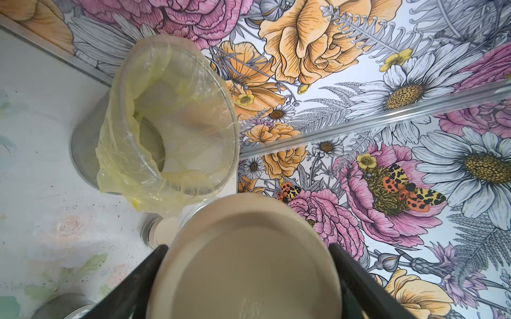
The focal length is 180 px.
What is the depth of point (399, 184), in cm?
60.5
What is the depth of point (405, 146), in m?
0.629
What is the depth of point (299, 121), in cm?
72.4
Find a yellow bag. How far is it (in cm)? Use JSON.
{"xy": [121, 154], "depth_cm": 23.7}
